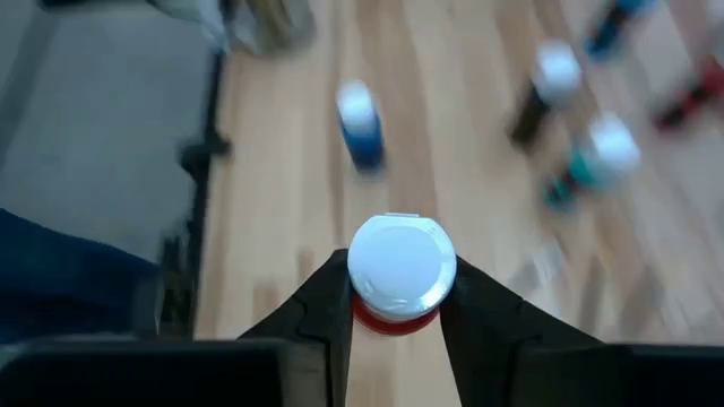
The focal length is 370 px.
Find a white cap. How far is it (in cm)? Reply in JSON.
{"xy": [401, 258], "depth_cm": 9.2}
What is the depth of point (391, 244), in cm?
9.4
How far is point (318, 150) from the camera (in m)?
0.388
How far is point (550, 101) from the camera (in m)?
0.289
